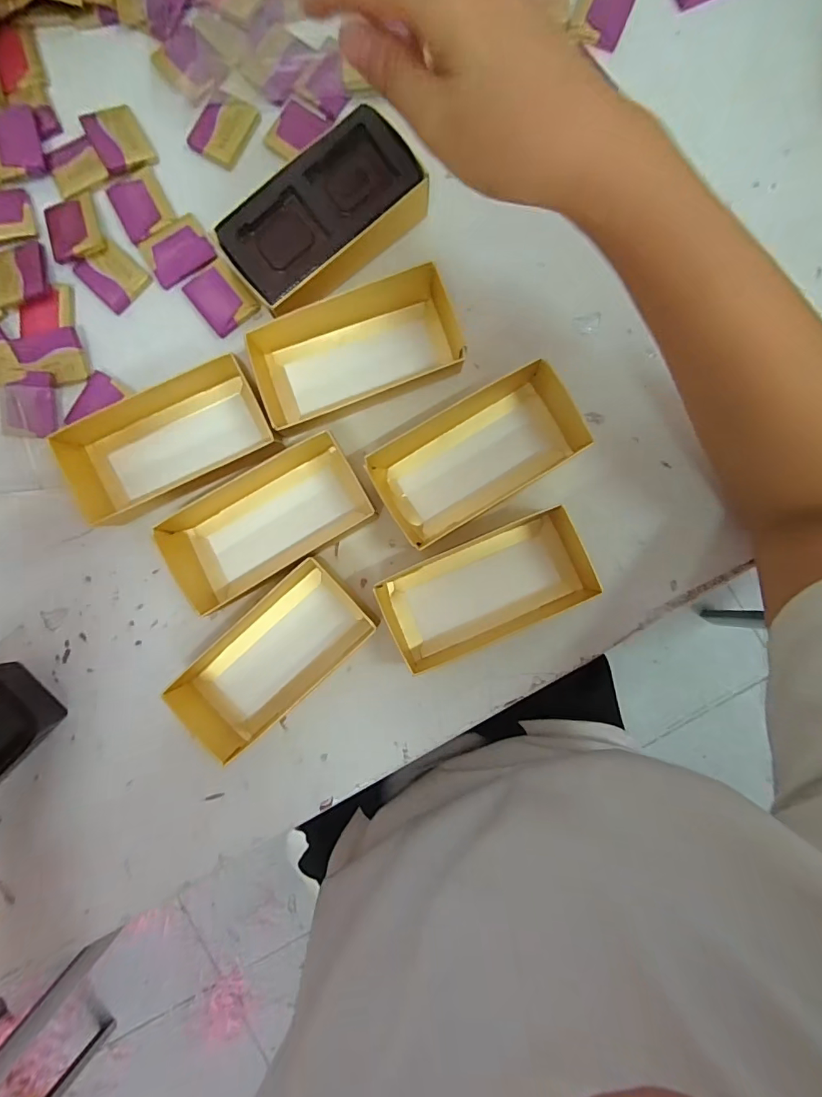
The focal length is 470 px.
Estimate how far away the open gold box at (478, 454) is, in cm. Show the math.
Endpoints: (384, 507), (571, 399)
True size ~ 12.7 cm
Size in the image = sqrt((571 - 384)**2 + (507 - 399)**2) = 216 px
Distance from the camera = focal length * true size / size in the image = 470 * 12.7 / 216 = 27.6 cm
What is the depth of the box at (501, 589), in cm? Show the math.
Endpoints: (390, 633), (583, 547)
True size ~ 12.3 cm
Size in the image = sqrt((583 - 390)**2 + (633 - 547)**2) = 211 px
Distance from the camera = focal length * true size / size in the image = 470 * 12.3 / 211 = 27.4 cm
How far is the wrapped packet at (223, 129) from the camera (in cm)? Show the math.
Endpoints: (241, 100), (207, 160)
True size ~ 4.3 cm
Size in the image = sqrt((241 - 207)**2 + (160 - 100)**2) = 69 px
Distance from the camera = focal length * true size / size in the image = 470 * 4.3 / 69 = 29.3 cm
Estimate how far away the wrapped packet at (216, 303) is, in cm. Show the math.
Endpoints: (198, 272), (242, 324)
True size ~ 4.3 cm
Size in the image = sqrt((242 - 198)**2 + (324 - 272)**2) = 68 px
Distance from the camera = focal length * true size / size in the image = 470 * 4.3 / 68 = 29.7 cm
